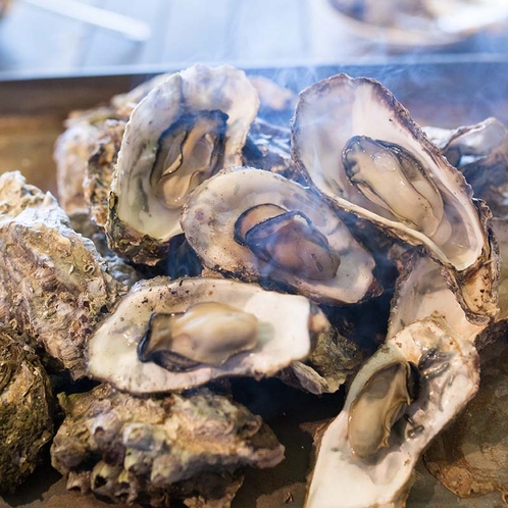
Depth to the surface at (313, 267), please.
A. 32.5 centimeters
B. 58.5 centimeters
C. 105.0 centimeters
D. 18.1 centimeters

A

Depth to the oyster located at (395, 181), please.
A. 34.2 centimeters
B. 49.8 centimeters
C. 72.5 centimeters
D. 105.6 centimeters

A

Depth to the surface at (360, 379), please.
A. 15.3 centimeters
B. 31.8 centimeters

B

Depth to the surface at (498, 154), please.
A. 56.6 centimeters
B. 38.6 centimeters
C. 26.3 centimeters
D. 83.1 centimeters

B

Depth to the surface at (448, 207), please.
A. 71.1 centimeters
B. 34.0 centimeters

B

